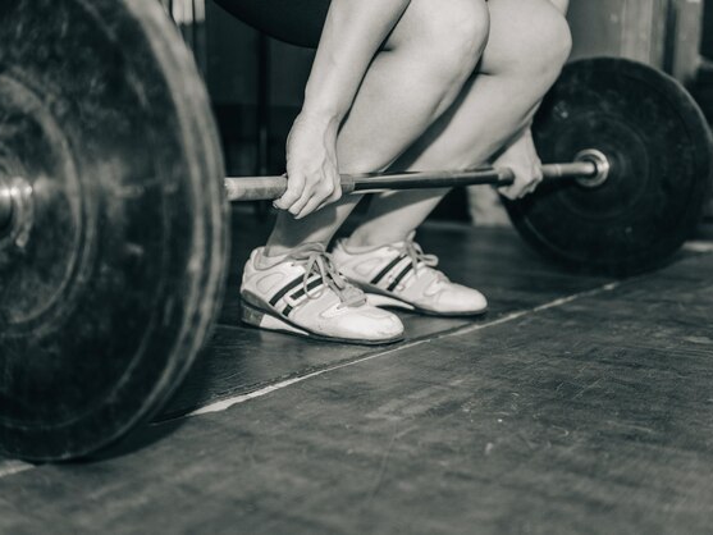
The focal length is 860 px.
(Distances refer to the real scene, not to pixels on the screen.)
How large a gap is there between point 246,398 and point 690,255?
1869 mm

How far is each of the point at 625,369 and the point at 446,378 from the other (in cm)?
27

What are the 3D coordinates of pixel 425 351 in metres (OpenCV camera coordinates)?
(0.10, 0.13, 1.28)

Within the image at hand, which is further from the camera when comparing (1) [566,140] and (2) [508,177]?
(1) [566,140]

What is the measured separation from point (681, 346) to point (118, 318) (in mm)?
964

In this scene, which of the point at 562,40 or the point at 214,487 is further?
the point at 562,40

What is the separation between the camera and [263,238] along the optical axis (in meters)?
2.67

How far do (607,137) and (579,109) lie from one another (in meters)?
0.09

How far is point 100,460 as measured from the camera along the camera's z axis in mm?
816

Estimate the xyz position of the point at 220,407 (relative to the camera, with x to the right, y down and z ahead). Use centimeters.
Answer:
(-16, 16, 99)

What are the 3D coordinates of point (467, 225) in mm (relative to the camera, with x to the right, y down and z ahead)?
(409, -153, 3165)

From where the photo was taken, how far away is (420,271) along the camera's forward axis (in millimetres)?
1603

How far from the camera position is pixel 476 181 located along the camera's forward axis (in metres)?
1.52

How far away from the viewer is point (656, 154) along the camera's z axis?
1948mm

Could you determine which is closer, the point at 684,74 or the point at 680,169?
the point at 680,169

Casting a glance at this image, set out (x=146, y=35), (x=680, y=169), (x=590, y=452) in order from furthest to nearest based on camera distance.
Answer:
1. (x=680, y=169)
2. (x=590, y=452)
3. (x=146, y=35)

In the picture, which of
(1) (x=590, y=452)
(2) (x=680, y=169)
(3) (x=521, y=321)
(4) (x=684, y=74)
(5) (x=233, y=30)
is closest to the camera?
(1) (x=590, y=452)

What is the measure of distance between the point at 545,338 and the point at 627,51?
189cm

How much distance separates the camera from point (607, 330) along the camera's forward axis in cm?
147

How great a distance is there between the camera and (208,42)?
414 cm

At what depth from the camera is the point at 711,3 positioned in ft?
14.1

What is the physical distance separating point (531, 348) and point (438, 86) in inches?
16.8

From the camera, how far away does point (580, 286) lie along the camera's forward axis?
1.94m
